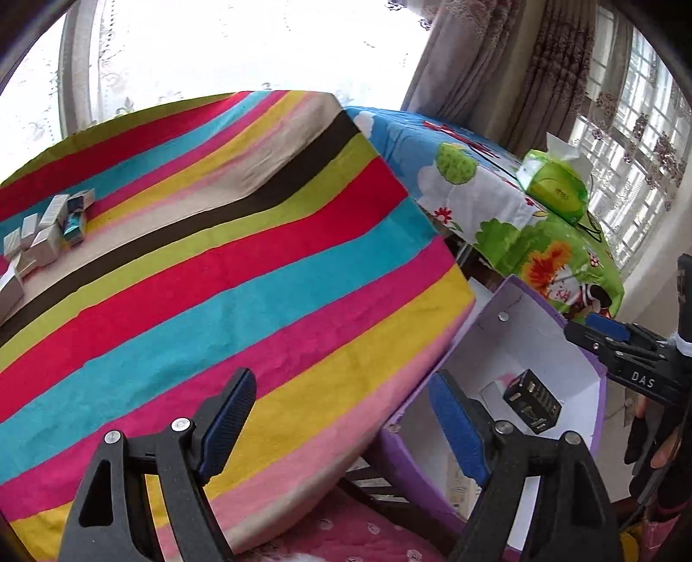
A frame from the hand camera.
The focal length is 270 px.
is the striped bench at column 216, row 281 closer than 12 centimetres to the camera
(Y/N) N
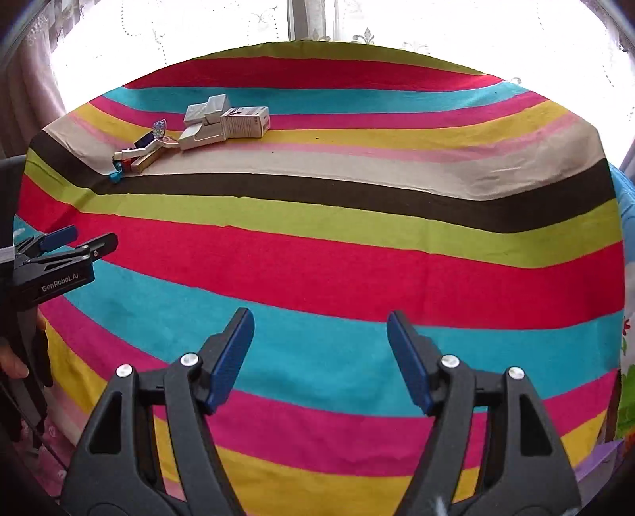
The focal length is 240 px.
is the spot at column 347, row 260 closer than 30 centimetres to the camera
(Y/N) Y
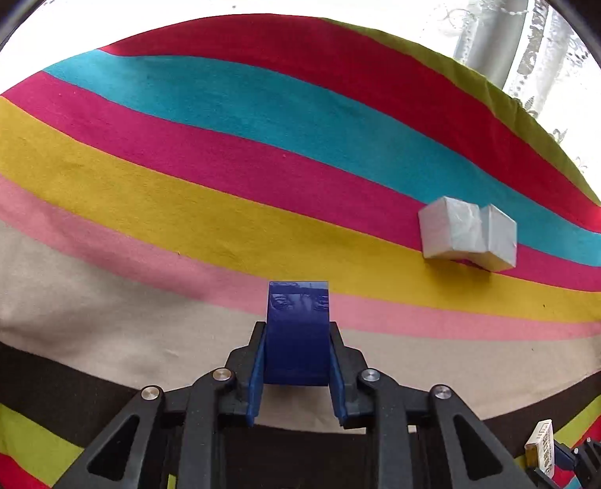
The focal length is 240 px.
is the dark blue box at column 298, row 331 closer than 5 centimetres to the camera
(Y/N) N
